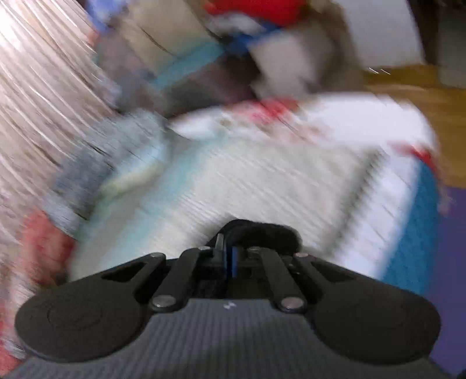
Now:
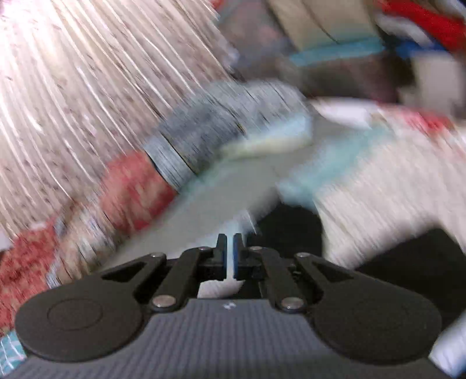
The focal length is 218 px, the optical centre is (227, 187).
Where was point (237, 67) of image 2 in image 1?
[120, 100]
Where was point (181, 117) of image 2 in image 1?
[66, 168]
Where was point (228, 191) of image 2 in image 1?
[106, 230]
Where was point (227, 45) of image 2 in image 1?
[107, 81]
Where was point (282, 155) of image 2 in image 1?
[141, 186]
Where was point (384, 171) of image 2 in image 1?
[207, 181]
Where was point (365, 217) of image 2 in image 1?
[186, 233]
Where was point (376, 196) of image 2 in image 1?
[197, 210]
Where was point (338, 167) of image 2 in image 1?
[174, 187]
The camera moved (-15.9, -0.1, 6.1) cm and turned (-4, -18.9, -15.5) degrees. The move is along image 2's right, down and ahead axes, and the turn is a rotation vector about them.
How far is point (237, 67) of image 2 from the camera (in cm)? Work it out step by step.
Match in image 1: (120, 100)
Lens distortion: too large to triangulate
Estimated depth: about 111.5 cm
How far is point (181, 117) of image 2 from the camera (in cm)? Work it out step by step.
Match in image 1: (66, 168)
Lens distortion: too large to triangulate
Estimated depth: about 74.4 cm
